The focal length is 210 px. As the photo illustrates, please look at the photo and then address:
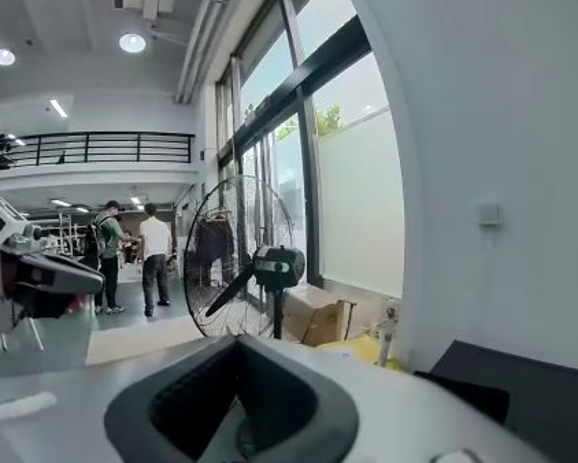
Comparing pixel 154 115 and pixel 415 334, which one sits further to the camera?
pixel 154 115

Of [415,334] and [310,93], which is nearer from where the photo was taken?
[415,334]

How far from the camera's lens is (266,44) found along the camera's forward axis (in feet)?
7.47

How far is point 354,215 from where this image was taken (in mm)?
1560

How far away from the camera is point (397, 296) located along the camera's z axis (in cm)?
127.0

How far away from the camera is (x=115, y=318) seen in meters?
1.99

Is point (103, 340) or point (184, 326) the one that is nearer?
point (103, 340)

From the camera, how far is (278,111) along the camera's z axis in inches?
83.03

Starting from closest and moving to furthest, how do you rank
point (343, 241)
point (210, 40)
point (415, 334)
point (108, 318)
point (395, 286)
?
point (415, 334) → point (395, 286) → point (343, 241) → point (108, 318) → point (210, 40)

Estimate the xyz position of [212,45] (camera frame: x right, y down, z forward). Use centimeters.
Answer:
(-113.8, -330.5, 277.9)

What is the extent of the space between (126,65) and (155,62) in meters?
0.72

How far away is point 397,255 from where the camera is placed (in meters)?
1.28

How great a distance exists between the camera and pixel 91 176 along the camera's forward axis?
2992mm

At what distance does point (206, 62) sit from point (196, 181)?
8.234 ft

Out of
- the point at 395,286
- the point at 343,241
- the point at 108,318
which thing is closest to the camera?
the point at 395,286

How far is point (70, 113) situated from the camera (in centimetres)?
262.6

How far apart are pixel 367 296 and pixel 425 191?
80.6 centimetres

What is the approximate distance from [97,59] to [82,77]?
0.58 metres

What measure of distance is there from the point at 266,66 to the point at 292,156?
1.43 meters

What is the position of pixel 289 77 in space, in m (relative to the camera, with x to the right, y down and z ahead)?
(0.074, -1.506, 1.807)

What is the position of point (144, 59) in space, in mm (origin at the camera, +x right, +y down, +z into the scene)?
(-2986, -3979, 3134)

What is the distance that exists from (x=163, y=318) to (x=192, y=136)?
4052 millimetres

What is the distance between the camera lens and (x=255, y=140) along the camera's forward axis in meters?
2.59
